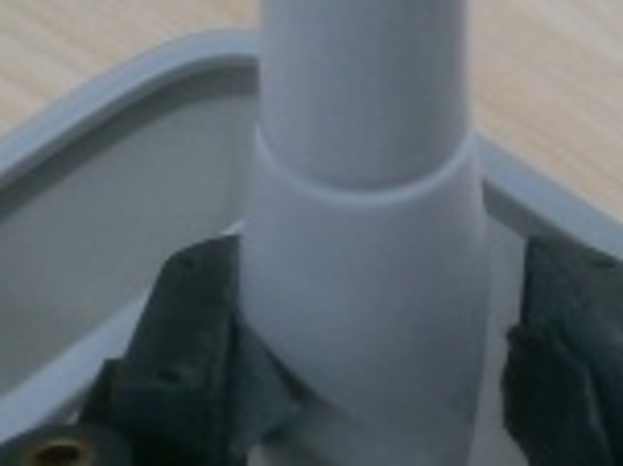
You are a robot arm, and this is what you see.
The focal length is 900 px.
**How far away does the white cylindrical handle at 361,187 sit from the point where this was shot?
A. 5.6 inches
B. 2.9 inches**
B. 2.9 inches

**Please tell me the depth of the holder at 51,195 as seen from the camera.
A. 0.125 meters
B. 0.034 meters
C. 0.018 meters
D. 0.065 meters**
A. 0.125 meters

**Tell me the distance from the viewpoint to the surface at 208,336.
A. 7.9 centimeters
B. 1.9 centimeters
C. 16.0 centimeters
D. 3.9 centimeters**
A. 7.9 centimeters

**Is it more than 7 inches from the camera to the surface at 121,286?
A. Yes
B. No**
B. No

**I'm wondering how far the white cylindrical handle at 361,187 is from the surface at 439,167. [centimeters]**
0.7 centimeters

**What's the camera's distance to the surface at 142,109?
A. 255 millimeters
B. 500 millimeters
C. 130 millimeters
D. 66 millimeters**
C. 130 millimeters

